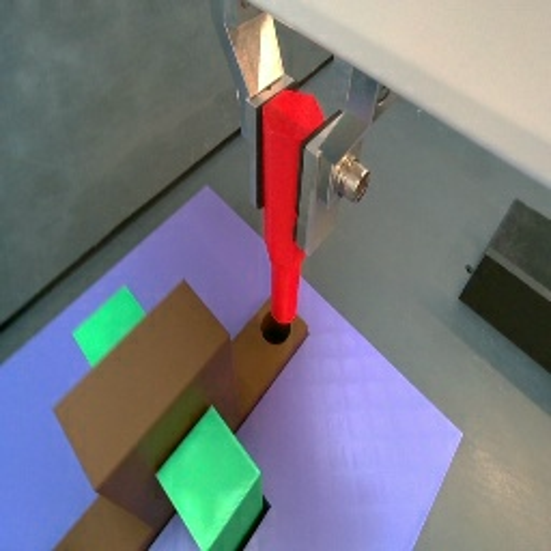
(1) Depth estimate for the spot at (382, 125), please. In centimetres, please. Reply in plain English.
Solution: The spot at (382, 125) is at a depth of 41.8 cm.
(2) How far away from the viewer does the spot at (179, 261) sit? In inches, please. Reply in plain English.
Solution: From the viewpoint of this photo, the spot at (179, 261) is 9.9 in away.
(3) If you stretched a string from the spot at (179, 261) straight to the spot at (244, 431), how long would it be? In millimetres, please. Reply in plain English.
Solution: The distance of the spot at (179, 261) from the spot at (244, 431) is about 108 mm.
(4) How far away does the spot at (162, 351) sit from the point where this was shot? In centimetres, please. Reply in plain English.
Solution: From the viewpoint of this photo, the spot at (162, 351) is 13.1 cm away.
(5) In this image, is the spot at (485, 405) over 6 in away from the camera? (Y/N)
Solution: Y
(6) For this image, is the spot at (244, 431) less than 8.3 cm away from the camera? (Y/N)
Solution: N
